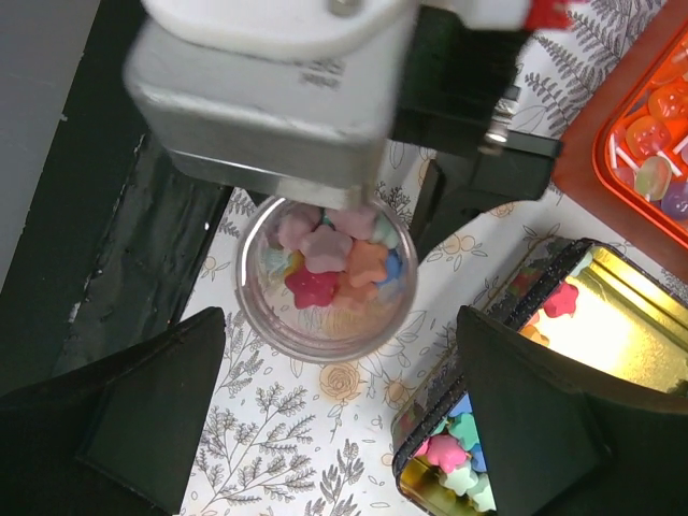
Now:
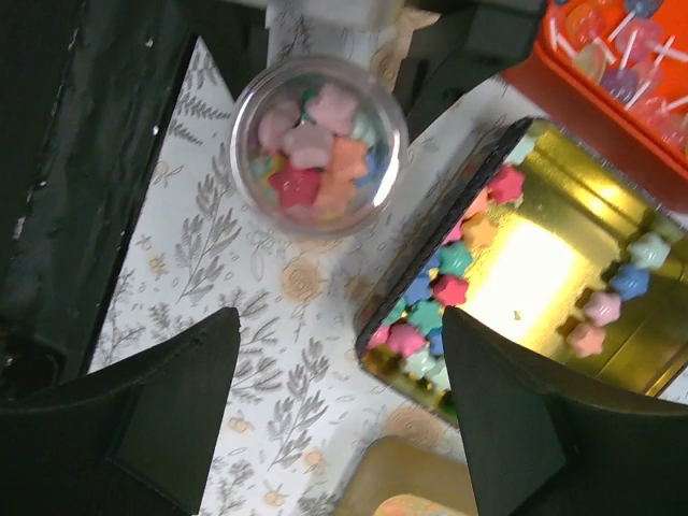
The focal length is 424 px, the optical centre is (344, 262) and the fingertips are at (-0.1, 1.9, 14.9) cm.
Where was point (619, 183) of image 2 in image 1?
[682, 302]
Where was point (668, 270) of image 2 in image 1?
out of view
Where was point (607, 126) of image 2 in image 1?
[671, 244]
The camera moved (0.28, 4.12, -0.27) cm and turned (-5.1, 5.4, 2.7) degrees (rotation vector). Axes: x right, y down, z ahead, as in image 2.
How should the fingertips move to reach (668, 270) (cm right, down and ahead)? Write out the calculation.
In image 1: out of view, so can't triangulate
Depth ≈ 27.9 cm
Right of the camera ≈ 21.6 cm
Down from the camera ≈ 0.5 cm
Offset = (right, down, depth) − fingertips = (21.6, 0.5, 27.9) − (-0.1, 1.9, 14.9) = (21.7, -1.4, 13.0) cm
Is that point where the fingertips would close? no
